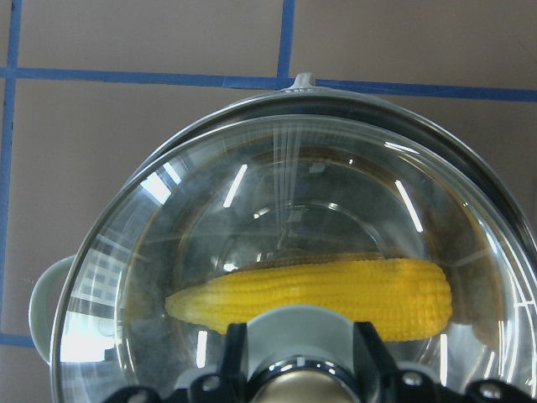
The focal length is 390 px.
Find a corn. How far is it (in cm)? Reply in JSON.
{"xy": [401, 295], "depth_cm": 22.8}
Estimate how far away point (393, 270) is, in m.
0.232
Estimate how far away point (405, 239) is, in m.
0.263
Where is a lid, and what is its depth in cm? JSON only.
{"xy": [306, 176], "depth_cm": 25.6}
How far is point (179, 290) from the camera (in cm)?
26.2
